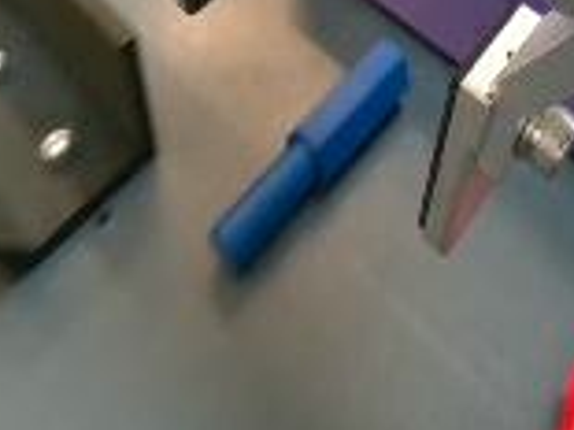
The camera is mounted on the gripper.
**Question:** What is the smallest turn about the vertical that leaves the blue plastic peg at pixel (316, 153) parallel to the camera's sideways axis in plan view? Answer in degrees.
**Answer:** 44

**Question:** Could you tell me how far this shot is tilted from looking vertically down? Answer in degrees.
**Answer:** 35

